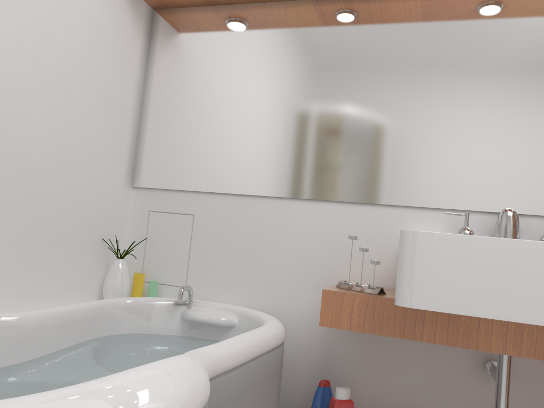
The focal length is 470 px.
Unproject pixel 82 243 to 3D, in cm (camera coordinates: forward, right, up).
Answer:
(196, -79, -16)

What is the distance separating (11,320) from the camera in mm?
1333

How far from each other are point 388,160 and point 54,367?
4.56 feet

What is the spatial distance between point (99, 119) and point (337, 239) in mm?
1127

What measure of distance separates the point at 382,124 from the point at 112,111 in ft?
3.84

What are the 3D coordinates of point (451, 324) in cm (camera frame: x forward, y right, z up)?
(145, 55, -37)

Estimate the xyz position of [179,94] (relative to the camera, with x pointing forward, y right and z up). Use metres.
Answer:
(2.23, -0.44, 0.52)

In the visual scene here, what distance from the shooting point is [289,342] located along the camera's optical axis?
196 centimetres

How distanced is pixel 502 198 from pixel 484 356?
59cm

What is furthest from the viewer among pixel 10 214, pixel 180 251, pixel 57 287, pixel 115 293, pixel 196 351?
pixel 180 251

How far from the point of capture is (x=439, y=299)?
1294mm

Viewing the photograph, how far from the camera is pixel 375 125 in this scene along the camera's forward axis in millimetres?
1938

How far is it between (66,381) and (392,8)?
1806mm

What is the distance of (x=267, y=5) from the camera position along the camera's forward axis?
2143 mm

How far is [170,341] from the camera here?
5.96 feet

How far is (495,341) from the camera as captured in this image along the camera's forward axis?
4.63 feet

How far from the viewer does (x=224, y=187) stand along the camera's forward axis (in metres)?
2.11

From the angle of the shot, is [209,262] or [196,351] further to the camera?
[209,262]

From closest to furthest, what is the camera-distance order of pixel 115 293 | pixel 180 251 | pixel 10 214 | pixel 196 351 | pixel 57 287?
pixel 196 351, pixel 10 214, pixel 57 287, pixel 115 293, pixel 180 251

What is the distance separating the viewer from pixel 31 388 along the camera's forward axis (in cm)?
116

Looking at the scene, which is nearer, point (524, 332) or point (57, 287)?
point (524, 332)

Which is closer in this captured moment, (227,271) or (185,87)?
(227,271)

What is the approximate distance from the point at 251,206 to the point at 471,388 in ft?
3.66
